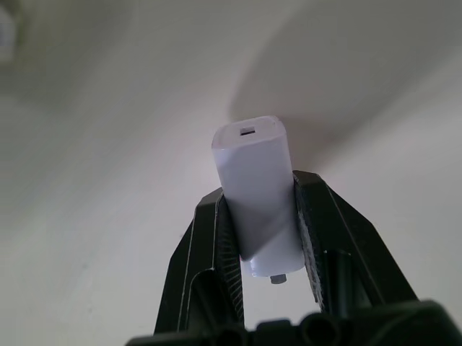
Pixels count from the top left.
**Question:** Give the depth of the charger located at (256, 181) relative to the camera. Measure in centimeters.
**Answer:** About 8.0 cm.

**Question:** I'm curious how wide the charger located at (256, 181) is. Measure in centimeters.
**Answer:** About 1.9 cm, judging by the image.

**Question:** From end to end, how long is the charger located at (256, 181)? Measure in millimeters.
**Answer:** I'd guess 50 mm.

